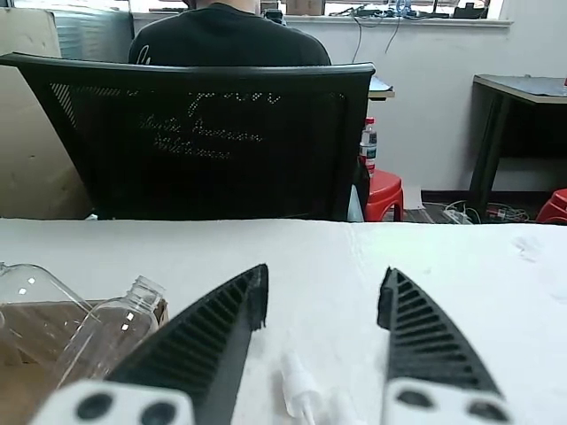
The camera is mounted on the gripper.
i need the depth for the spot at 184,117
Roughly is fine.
0.6 m
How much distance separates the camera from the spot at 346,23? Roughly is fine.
2.2 m
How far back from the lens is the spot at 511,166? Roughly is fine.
2.5 m
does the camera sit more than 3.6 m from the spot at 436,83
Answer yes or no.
no
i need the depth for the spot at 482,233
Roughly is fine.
0.5 m
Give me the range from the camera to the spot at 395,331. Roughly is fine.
0.1 m
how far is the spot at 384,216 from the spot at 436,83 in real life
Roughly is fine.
1.1 m
